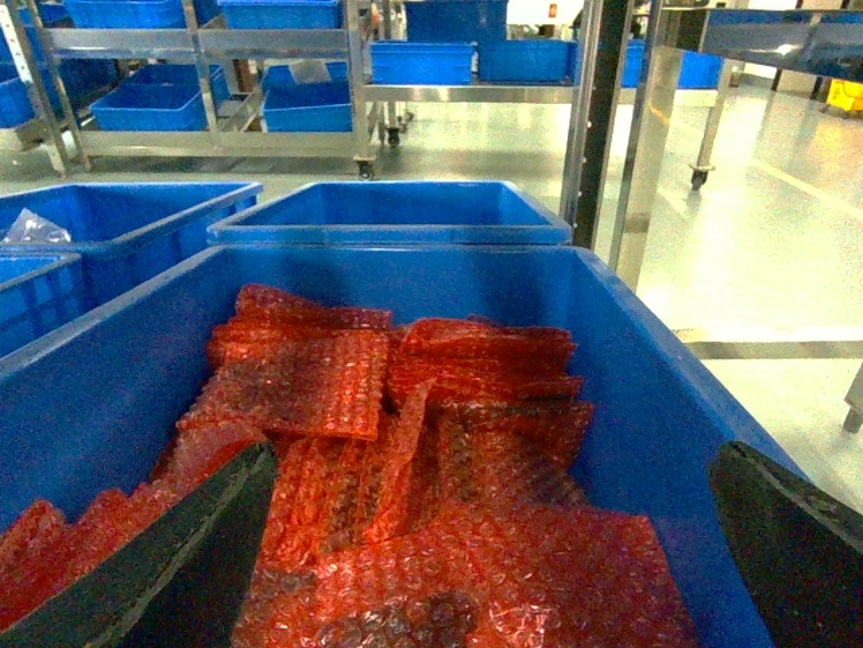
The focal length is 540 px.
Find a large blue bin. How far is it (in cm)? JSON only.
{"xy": [328, 212], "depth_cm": 93.9}
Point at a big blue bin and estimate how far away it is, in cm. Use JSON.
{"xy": [124, 212], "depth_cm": 94.0}
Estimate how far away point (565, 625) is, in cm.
20.9
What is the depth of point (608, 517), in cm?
27.4
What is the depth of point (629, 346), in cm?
33.2
